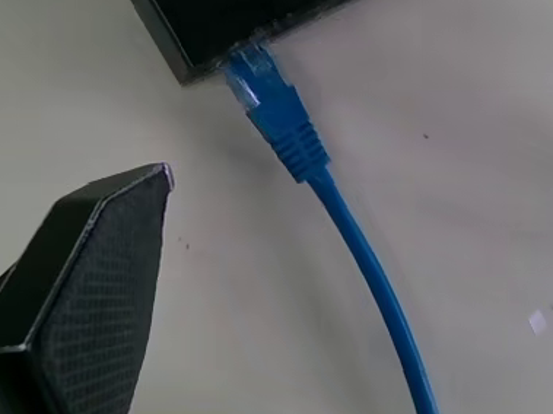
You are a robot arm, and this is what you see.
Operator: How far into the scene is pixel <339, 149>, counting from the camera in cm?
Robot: 14.3cm
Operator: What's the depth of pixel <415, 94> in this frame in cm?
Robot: 14.4cm
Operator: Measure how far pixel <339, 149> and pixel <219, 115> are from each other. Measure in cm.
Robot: 3.1cm
